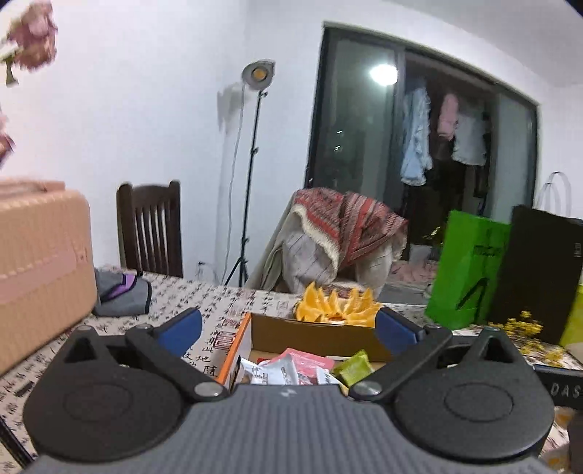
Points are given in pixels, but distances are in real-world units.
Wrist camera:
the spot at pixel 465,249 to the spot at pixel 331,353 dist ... 37.3 centimeters
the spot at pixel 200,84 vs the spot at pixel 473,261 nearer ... the spot at pixel 473,261
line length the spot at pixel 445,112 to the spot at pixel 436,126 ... 18.3 centimeters
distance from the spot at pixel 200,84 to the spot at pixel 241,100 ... 48.6 centimeters
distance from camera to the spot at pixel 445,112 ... 218.4 centimeters
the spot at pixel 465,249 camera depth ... 51.4 centimeters
